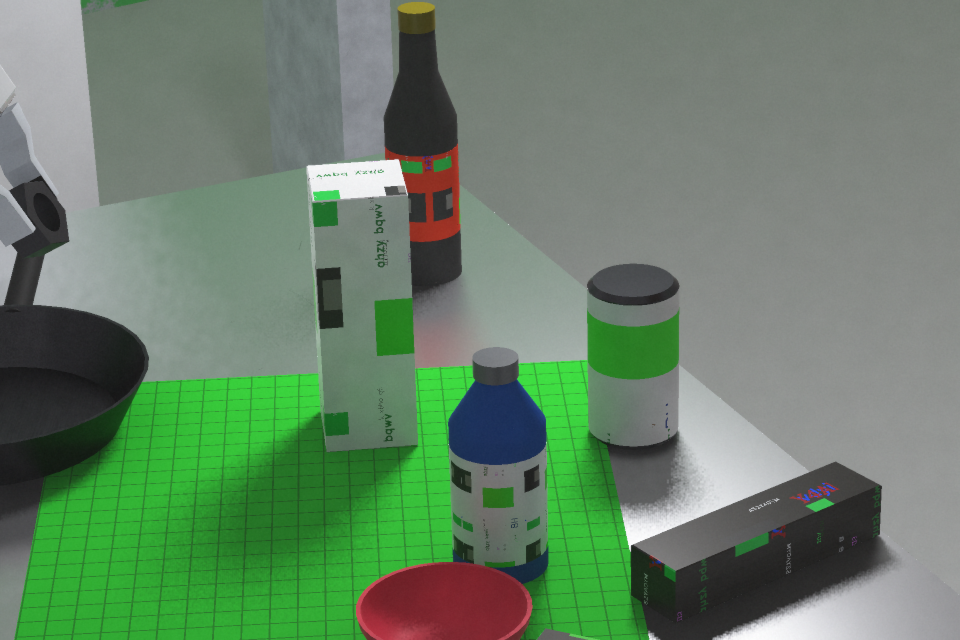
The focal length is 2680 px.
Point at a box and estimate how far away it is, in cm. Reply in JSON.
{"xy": [754, 541], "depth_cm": 174.2}
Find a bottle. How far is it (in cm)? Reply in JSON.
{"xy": [499, 471], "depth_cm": 173.3}
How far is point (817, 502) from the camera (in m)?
1.782
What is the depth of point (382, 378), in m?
1.928
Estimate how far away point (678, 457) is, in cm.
192.8
